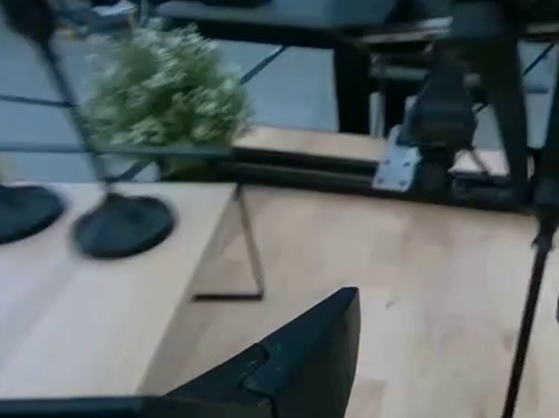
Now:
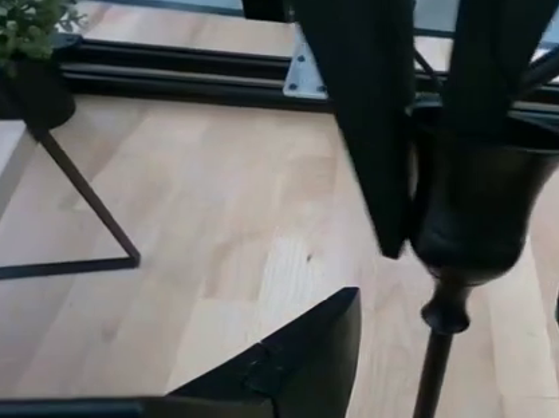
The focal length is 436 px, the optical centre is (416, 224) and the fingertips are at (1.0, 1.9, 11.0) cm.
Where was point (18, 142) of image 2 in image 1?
[227, 201]
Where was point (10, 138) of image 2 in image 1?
[222, 198]
